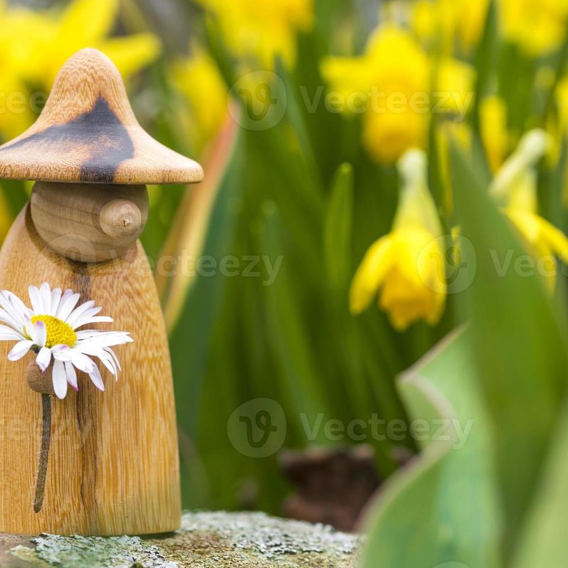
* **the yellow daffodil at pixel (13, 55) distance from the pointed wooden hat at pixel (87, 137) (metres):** 0.13
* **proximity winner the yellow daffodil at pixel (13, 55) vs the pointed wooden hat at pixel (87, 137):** pointed wooden hat
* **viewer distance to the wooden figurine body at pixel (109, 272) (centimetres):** 20
